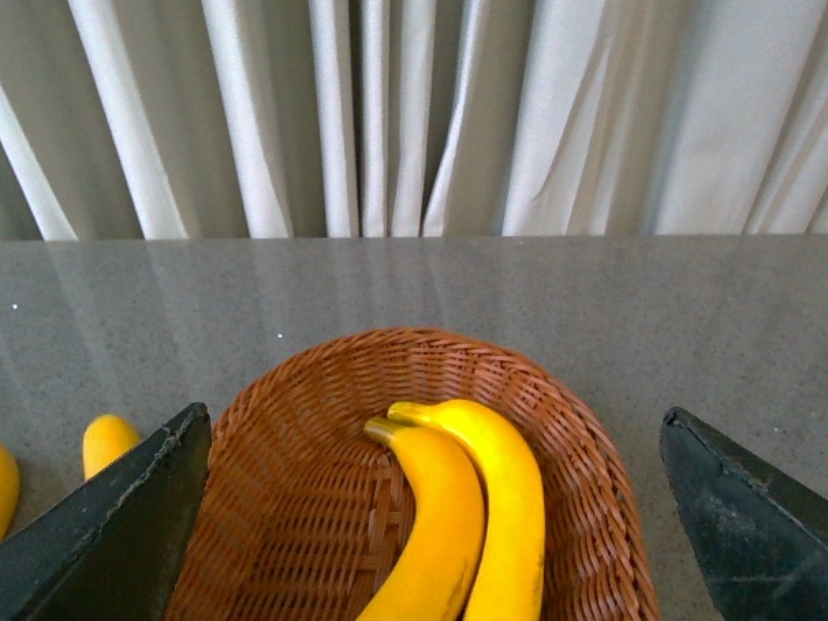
Which way should the end effector shift to line up with the wicker basket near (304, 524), left or right?
[A] left
[B] right
A
Which way, up or down in the wrist camera picture, should the jaws move so they point straight at the wicker basket?
[A] down
[B] up
A
If the hand keeps moving straight where it points, how far until the fingertips are level with the wicker basket?
[A] 0.140 m
[B] 0.255 m
A
